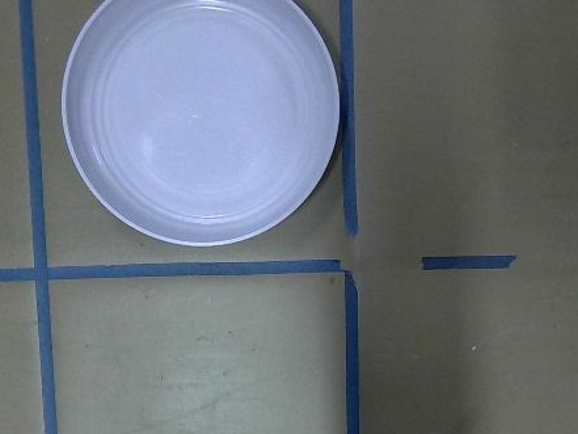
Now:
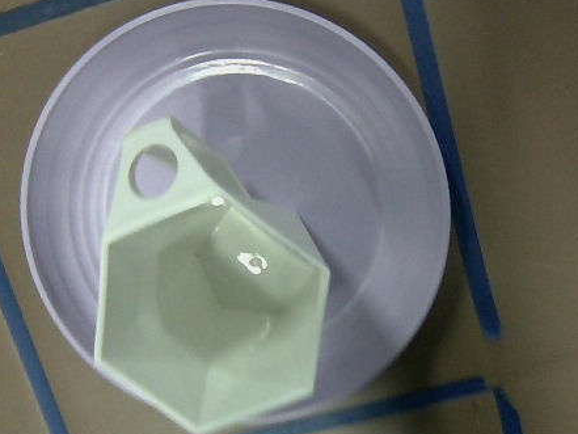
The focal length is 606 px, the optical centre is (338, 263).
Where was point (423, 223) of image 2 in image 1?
[321, 142]
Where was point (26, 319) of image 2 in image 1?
[40, 147]
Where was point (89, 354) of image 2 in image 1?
[80, 174]
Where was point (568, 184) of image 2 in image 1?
[418, 144]
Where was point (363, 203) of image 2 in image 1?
[287, 124]
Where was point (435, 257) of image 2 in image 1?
[323, 164]
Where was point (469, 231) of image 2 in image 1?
[351, 159]
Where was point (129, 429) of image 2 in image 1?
[89, 242]
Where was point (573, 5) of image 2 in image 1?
[442, 35]
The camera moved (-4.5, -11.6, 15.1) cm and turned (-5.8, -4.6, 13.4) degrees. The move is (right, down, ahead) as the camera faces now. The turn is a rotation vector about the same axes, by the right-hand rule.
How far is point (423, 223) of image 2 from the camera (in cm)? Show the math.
Same point in image 1: (321, 142)
Lens distortion: small
Without the rotation = (321, 142) rotated by (5.8, 4.6, -13.4) degrees = (334, 79)
Parallax in y = 79 - 223 = -144 px
Pixels from centre = 79 - 263 = -184 px
Depth = (focal length · move down - pixels from centre · move ahead) / parallax = (606 · (-11.6) - (-184) · 15.1) / (-144) = (-7029.6 - (-2778.4)) / (-144) = -4251.2 / (-144) = 29.5 cm
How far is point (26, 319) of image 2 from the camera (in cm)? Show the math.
Same point in image 1: (40, 147)
Lens distortion: small
Without the rotation = (40, 147) rotated by (5.8, 4.6, -13.4) degrees = (68, 154)
Parallax in y = 154 - 319 = -165 px
Pixels from centre = 154 - 263 = -109 px
Depth = (focal length · move down - pixels from centre · move ahead) / parallax = (606 · (-11.6) - (-109) · 15.1) / (-165) = (-7029.6 - (-1645.9)) / (-165) = -5383.7 / (-165) = 32.6 cm
